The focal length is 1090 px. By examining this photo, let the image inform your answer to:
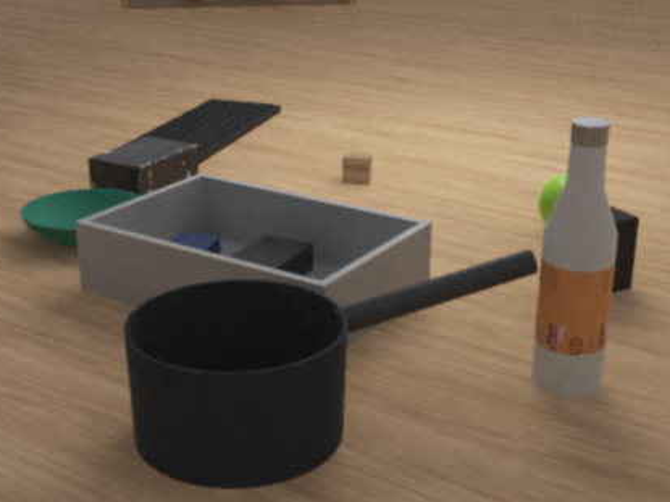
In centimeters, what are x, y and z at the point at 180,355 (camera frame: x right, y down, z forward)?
(-12.9, 8.7, 91.0)

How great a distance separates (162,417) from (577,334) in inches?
13.69

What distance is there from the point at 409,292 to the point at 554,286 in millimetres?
125

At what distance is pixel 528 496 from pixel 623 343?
284 millimetres

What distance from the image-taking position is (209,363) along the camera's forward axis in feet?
3.04

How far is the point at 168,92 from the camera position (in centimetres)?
196.2

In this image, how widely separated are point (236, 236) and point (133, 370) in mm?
460

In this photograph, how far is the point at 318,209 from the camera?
3.840 feet

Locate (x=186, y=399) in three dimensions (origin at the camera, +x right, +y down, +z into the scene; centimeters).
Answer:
(-10.5, 10.5, 76.8)

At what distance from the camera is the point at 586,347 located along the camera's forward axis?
90.6 centimetres

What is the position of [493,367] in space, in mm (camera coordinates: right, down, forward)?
(141, 104, 973)

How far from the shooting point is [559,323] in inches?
35.51

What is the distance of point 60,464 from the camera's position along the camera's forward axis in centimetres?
82.1

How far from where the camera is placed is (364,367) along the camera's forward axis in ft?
3.19

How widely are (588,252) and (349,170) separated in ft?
2.05

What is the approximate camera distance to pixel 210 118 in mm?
1724

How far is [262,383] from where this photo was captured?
2.497ft
